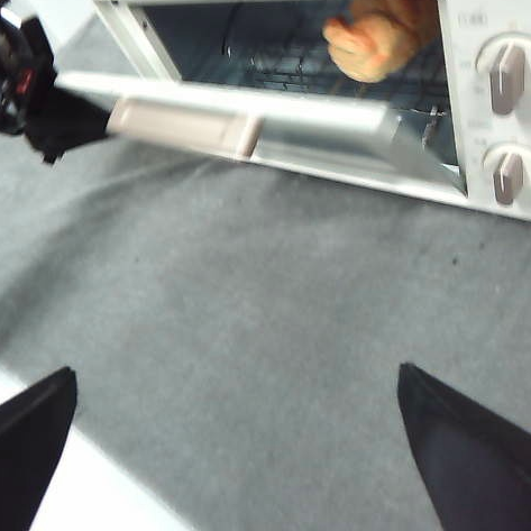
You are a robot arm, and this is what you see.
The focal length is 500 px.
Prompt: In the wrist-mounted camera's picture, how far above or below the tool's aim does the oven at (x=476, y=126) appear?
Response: The up/down offset of the oven at (x=476, y=126) from the tool axis, in the end effector's frame, is 3.7cm up.

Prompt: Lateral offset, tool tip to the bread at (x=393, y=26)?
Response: The side offset from the fingertips to the bread at (x=393, y=26) works out to 10.2cm right.

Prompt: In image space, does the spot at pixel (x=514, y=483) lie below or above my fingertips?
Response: In the shot, the spot at pixel (x=514, y=483) is below the fingertips.

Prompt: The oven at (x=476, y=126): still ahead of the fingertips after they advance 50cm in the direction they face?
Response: No

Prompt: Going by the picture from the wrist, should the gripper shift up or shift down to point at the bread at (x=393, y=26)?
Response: In the camera picture, the vertical way to aim at the bread at (x=393, y=26) is up.

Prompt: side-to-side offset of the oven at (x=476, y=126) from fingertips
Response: I need to move sideways to line up with the oven at (x=476, y=126), and the move is 14.3cm right.

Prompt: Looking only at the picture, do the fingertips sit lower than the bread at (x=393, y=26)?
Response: Yes.

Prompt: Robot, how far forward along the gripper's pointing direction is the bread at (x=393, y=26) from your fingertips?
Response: Moving straight along its axis, the tool tip reaches the level of the bread at (x=393, y=26) after 26.0cm.

